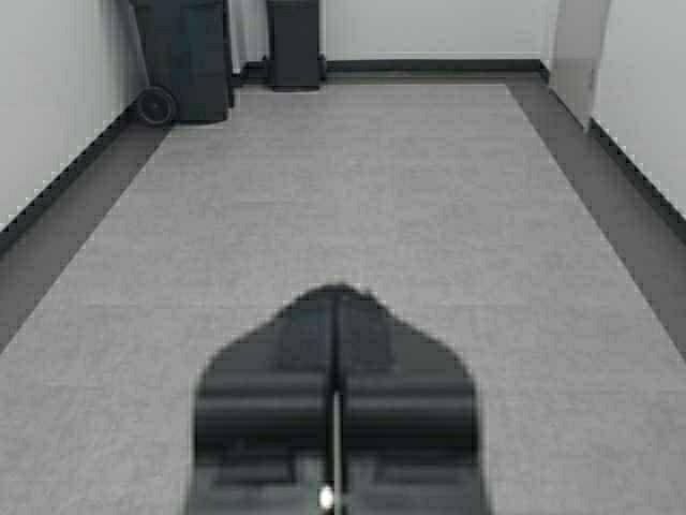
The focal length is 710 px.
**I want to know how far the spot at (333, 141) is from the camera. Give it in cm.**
Somewhere near 256.1 cm.

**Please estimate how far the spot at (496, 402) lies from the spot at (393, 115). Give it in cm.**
I get 175.4 cm.

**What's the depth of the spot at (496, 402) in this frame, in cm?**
I'd estimate 130.6 cm.

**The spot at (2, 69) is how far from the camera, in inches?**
71.7 in.

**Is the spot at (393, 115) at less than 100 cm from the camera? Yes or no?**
no

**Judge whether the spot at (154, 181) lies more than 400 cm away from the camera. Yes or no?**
no

